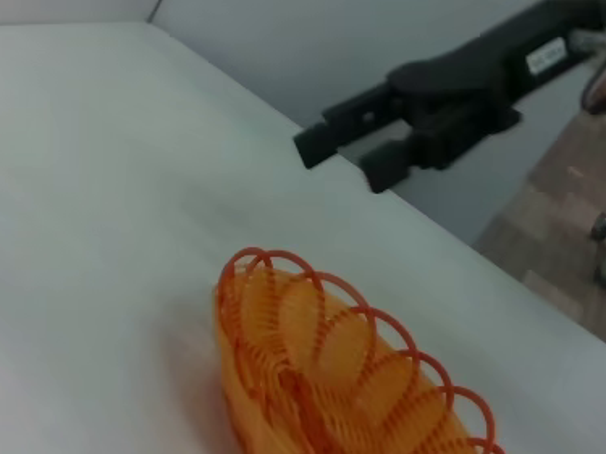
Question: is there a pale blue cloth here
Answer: No.

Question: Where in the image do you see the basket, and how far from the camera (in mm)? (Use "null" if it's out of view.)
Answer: (359, 433), 463 mm

